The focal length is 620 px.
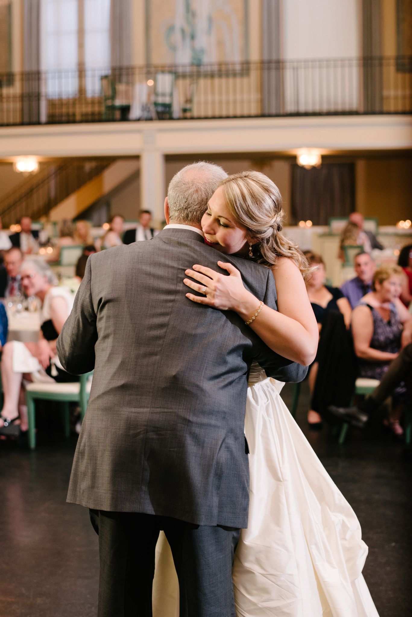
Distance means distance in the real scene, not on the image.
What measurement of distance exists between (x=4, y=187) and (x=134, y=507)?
524 inches

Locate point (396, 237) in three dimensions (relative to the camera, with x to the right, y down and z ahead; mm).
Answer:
(3121, -1163, 10102)

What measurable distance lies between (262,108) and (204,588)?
11.3 m

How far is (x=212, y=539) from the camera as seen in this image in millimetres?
1271

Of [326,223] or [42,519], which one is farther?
[326,223]

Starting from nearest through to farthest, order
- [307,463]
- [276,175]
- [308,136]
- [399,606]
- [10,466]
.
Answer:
[307,463]
[399,606]
[10,466]
[308,136]
[276,175]

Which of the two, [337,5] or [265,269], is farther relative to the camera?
[337,5]

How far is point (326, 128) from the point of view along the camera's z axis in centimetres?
1023

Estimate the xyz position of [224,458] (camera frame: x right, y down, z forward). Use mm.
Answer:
(37, 303, 1244)

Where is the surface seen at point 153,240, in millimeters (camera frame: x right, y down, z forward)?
(-112, -144, 1306)

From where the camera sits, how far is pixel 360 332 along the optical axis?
4.09 meters

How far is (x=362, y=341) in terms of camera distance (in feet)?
13.4

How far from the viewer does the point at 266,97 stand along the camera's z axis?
1148cm

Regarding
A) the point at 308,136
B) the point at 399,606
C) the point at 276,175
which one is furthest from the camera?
the point at 276,175

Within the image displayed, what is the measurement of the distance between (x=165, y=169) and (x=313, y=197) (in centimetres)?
334

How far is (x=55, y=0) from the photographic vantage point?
12.4 meters

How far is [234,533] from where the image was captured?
1381 mm

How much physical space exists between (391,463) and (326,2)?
10419mm

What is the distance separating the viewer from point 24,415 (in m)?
4.30

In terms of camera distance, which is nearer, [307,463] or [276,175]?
[307,463]

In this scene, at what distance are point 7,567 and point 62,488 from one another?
2.71 ft

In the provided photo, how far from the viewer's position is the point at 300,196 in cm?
1317

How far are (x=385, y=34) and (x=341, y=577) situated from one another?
1193 cm
